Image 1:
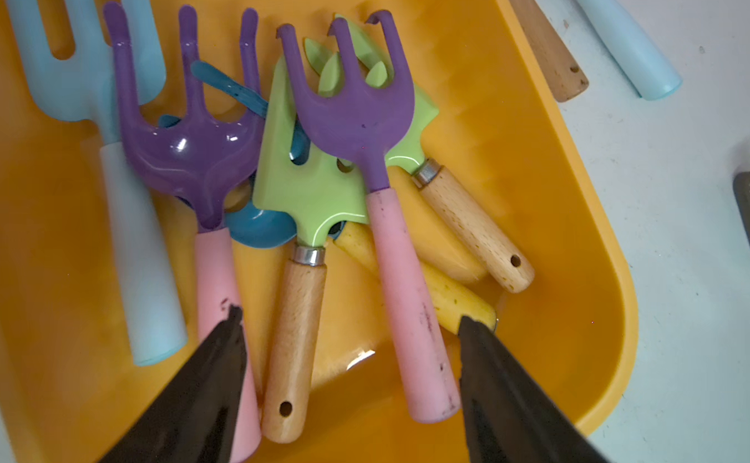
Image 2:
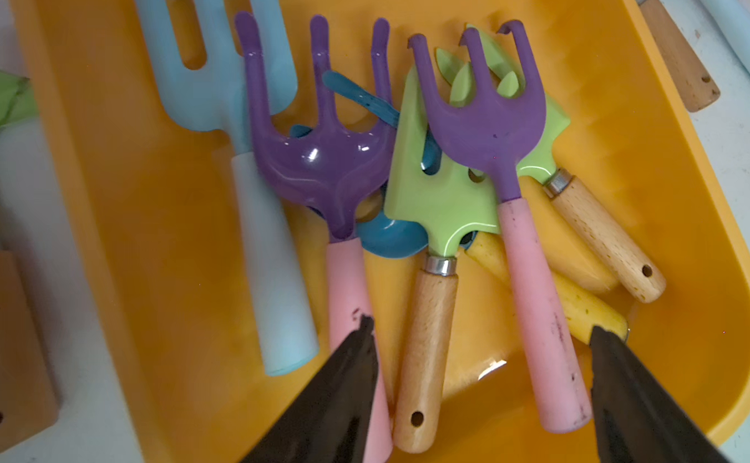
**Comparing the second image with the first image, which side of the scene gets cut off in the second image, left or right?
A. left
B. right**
B

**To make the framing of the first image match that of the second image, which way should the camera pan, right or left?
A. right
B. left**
B

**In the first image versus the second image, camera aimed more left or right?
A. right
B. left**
A

